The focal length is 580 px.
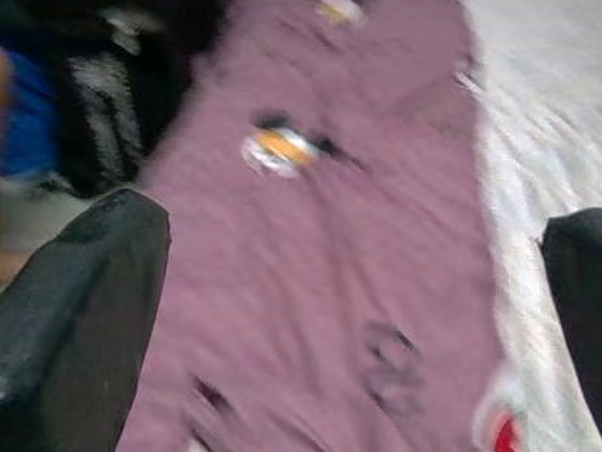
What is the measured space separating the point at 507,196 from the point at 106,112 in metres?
0.891

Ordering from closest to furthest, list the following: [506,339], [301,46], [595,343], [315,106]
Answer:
[595,343] → [506,339] → [315,106] → [301,46]

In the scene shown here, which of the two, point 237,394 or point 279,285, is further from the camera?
point 279,285

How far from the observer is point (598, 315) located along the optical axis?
85mm

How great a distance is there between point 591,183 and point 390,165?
0.844 feet

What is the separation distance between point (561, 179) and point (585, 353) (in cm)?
70.0

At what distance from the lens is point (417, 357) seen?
0.489 m

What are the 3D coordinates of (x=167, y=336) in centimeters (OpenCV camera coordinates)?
(-11.9, 9.8, 52.2)

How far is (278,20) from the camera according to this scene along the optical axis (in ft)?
3.368

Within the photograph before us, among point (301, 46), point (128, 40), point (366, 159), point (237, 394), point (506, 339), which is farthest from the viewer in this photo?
point (128, 40)

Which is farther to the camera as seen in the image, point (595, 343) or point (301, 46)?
point (301, 46)

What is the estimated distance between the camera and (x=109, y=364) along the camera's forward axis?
7.5 cm

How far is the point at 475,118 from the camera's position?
808mm

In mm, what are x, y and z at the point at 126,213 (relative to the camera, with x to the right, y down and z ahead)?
(-26, -2, 87)

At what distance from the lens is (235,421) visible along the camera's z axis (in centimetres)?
38.0

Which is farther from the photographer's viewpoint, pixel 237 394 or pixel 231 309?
pixel 231 309

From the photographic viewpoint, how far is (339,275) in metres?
0.574

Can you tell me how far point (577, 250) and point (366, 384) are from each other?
399mm

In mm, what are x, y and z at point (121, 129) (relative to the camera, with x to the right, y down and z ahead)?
(-396, -213, 1270)

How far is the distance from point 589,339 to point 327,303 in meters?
0.463

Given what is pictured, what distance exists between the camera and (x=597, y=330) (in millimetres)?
86

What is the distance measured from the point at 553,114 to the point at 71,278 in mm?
892

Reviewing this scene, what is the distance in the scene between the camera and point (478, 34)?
3.505ft
